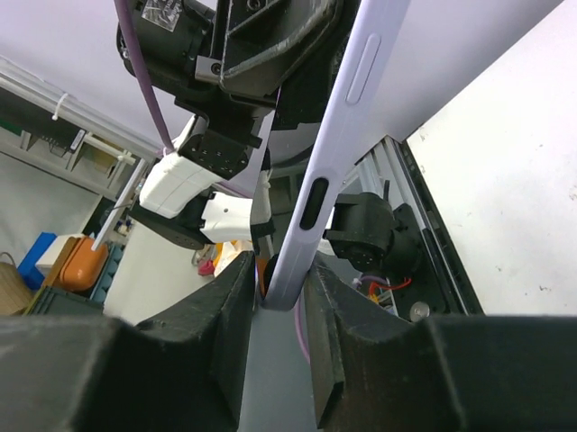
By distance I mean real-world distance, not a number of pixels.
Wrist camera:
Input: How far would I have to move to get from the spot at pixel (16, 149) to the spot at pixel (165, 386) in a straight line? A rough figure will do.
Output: I'd say 3240 mm.
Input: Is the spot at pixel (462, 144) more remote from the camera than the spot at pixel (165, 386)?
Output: yes
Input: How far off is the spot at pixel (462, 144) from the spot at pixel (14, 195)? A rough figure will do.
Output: ~2990 mm
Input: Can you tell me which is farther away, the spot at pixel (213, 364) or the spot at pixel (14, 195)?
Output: That would be the spot at pixel (14, 195).
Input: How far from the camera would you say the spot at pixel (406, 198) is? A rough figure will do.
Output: 580 mm or so.
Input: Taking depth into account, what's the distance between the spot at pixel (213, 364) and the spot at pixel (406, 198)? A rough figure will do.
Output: Close to 560 mm.
